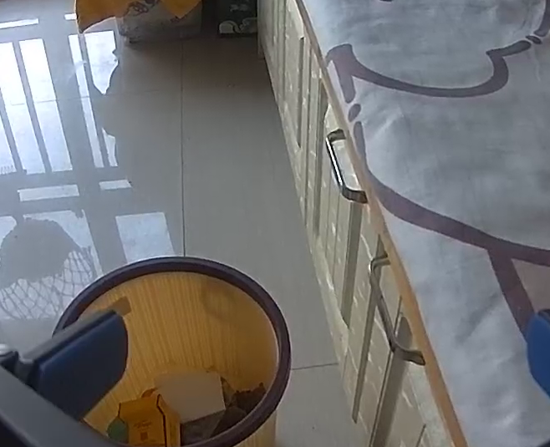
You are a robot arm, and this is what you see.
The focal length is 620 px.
How far is the spot at <530, 37> located from the spot at <303, 283>? [centimeters] Digits only.
61.1
From the camera, how far is the spot at <438, 262>? [centimeters] Digits only.
30.0
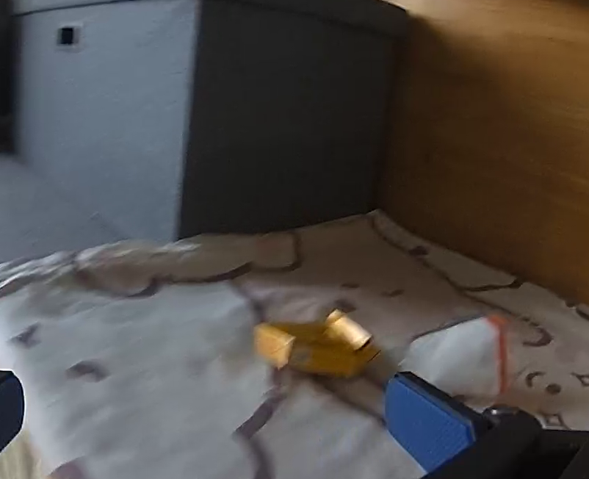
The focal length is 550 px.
How far is the spot at <190, 275> located from the spot at <256, 283>? [centimeters] Digits only.
7.3
From the camera, how far is the spot at <86, 336>? [centimeters] Digits only.
42.0
